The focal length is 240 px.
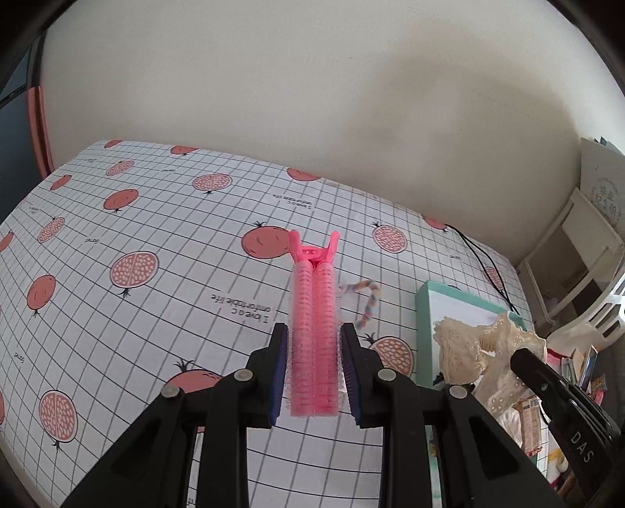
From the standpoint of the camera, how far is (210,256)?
0.919 ft

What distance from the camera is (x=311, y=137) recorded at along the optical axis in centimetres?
45.4

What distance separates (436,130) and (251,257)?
427 millimetres

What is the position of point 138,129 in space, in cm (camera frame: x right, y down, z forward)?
(-50.8, -40.9, 47.8)

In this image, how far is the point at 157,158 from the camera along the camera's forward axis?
41.1 centimetres

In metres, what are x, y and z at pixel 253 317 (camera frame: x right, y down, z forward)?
(-0.060, 0.051, 0.242)

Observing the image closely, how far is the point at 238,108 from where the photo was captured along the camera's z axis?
1.397 feet

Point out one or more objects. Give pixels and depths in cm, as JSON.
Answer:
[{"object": "tablecloth", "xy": [156, 218], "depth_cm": 30.0}, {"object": "pink hair clip", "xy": [313, 335], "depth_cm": 11.0}]

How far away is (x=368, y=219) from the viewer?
0.401m

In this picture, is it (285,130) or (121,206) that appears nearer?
(121,206)

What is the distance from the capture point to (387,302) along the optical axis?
0.966 feet

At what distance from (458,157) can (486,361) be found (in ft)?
1.474

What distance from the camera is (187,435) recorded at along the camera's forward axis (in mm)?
56

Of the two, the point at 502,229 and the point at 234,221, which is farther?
the point at 502,229

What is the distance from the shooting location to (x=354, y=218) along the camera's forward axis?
39.3 cm

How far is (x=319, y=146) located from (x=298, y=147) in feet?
0.153

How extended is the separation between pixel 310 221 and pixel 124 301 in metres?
0.281

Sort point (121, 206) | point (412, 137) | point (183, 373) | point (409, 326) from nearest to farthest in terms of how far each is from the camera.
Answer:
1. point (183, 373)
2. point (409, 326)
3. point (121, 206)
4. point (412, 137)
